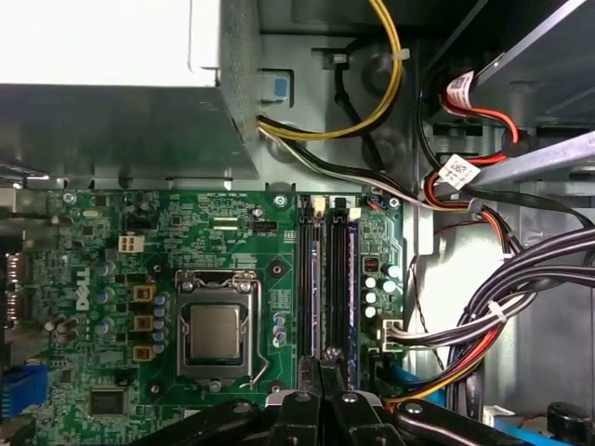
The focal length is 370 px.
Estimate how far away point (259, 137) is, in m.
0.238
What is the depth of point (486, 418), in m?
0.192
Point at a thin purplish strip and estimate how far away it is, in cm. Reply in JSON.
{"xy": [316, 280], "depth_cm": 22.7}
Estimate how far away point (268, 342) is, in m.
0.232
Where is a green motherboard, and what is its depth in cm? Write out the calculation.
Position in the image: (140, 233)
Edges: (31, 318), (401, 318)
Apparent span = 401 - 31 = 370 px
Real span ~ 23.0 cm
Depth = focal length * real span / apparent span = 370 * 23.0 / 370 = 23.0 cm
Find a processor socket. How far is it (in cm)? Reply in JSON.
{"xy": [216, 329], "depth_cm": 22.5}
